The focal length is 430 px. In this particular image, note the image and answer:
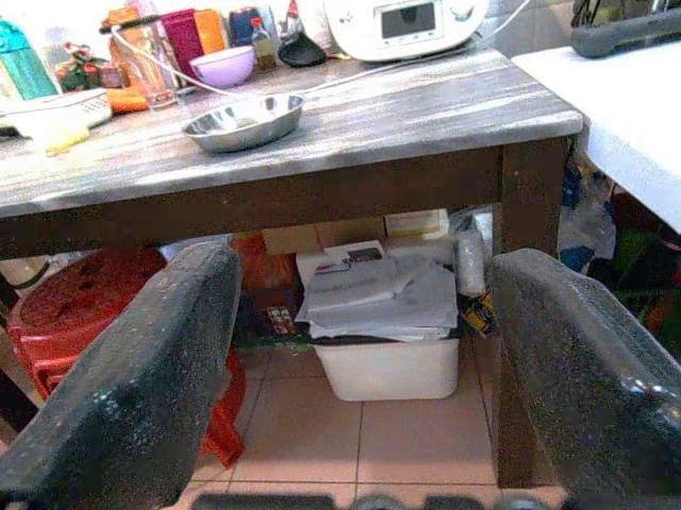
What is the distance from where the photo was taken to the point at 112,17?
976mm

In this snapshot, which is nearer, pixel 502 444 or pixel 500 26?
pixel 502 444

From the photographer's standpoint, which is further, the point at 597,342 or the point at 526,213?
the point at 526,213

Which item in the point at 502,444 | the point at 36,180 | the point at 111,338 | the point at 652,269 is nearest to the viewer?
the point at 111,338

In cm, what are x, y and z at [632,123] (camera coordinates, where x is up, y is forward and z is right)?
(10.4, 36.0, 24.4)

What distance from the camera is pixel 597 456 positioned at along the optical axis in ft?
0.214

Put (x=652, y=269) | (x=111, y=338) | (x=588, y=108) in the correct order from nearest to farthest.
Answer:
(x=111, y=338) → (x=588, y=108) → (x=652, y=269)

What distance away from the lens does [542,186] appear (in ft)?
1.490

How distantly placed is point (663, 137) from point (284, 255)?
3.014 feet

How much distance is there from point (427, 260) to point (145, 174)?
0.677 metres

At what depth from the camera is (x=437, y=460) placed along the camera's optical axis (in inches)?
35.40

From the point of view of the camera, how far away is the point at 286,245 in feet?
3.630

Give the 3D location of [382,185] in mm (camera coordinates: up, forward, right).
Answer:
(69, 478, 47)

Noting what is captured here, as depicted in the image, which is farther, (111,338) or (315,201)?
(315,201)

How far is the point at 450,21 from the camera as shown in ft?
2.371

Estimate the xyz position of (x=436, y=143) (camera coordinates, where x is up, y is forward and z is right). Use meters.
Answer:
(0.102, 0.421, 0.094)

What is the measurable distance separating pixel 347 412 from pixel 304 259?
0.388 metres

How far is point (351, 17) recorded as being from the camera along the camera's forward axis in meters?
0.772

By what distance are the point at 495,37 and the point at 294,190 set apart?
783 millimetres

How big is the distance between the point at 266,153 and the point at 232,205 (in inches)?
3.01

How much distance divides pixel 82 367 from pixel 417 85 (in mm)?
630

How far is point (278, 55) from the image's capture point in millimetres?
966

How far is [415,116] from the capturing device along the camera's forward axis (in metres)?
0.488
